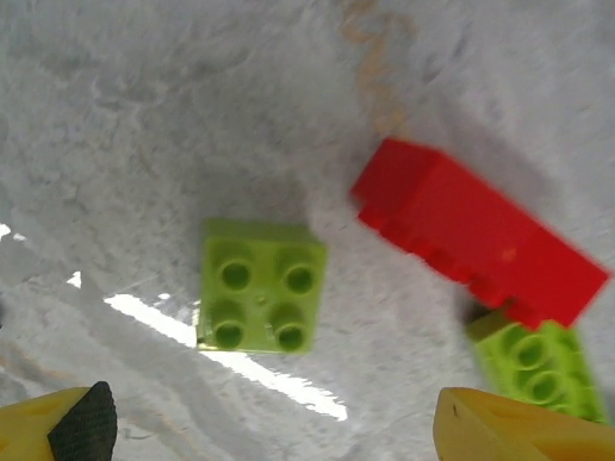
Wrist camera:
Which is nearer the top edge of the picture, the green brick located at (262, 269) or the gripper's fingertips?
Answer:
The green brick located at (262, 269).
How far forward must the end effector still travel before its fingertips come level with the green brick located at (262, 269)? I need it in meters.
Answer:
0.035 m.
